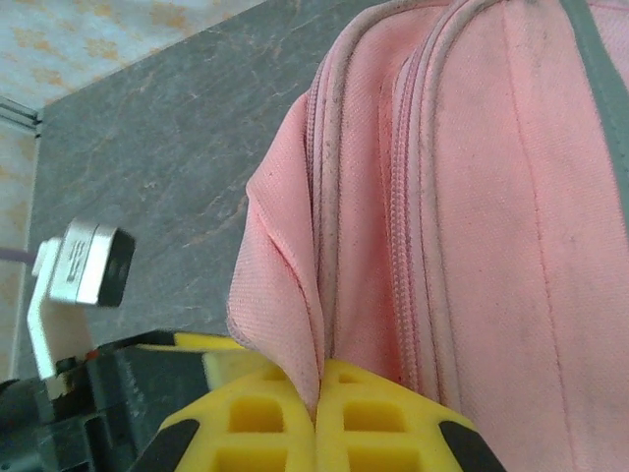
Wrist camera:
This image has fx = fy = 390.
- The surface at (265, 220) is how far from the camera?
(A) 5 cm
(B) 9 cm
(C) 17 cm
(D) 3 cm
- B
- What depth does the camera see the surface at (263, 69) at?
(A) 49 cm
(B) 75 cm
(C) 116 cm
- A
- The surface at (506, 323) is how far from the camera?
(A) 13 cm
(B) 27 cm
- A
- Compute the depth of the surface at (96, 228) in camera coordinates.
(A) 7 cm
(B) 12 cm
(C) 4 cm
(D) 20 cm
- D
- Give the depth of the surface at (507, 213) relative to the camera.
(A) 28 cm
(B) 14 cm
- B
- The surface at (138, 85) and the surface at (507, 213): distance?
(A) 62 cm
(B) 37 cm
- A
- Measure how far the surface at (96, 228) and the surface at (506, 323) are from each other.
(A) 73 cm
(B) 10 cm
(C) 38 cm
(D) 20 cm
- D
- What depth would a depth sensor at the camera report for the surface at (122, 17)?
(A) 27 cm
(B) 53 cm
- B
